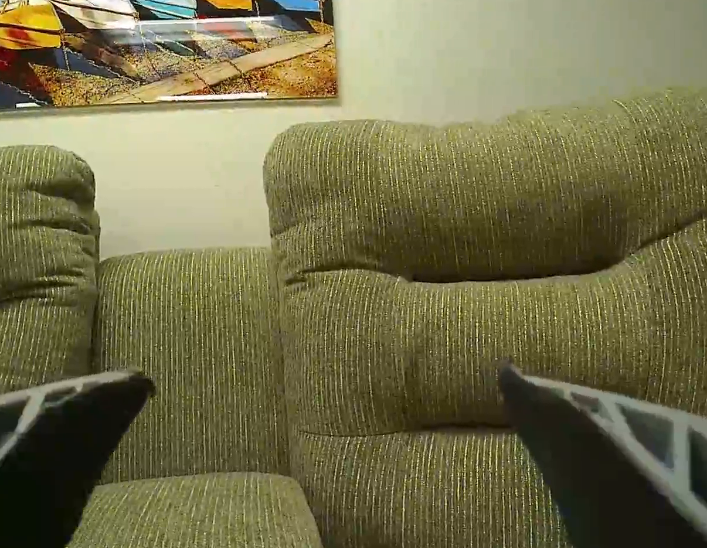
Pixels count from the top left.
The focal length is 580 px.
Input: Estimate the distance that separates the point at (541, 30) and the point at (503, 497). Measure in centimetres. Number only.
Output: 108.1
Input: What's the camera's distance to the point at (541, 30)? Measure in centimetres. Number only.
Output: 130.8
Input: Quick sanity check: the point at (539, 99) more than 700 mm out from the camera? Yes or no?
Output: Yes.
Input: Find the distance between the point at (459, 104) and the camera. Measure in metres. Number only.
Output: 1.277
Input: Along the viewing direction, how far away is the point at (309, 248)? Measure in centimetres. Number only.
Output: 83.3
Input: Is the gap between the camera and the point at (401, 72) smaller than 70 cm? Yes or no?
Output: No.
